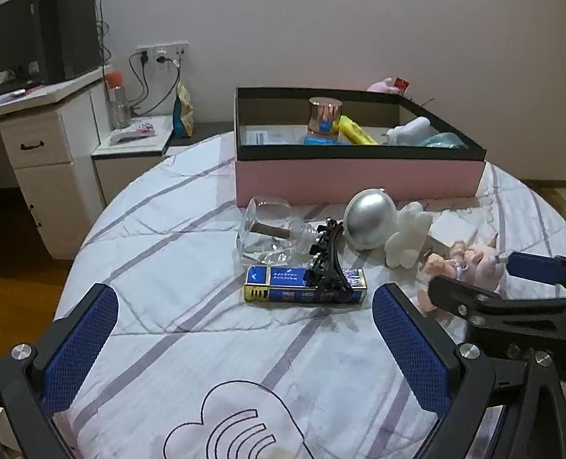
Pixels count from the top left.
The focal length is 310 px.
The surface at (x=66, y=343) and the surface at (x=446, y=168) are 0.332 metres apart.
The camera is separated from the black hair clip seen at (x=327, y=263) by 0.195 metres.
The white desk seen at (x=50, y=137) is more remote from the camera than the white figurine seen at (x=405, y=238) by 0.549 metres.
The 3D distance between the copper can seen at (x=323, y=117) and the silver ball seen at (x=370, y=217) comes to 0.208 metres.
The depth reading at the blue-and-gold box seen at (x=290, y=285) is 0.189 metres.
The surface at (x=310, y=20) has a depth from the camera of 1.113 metres.
